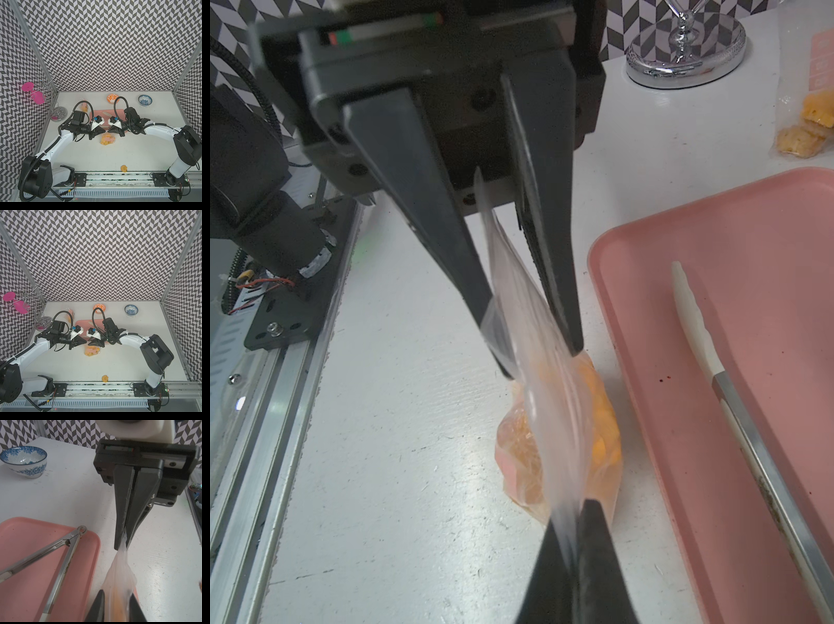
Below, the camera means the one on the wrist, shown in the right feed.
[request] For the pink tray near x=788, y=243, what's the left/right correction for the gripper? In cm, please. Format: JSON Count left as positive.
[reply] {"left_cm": -20.5}
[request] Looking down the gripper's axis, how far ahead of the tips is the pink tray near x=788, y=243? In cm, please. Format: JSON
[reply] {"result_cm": 24.5}
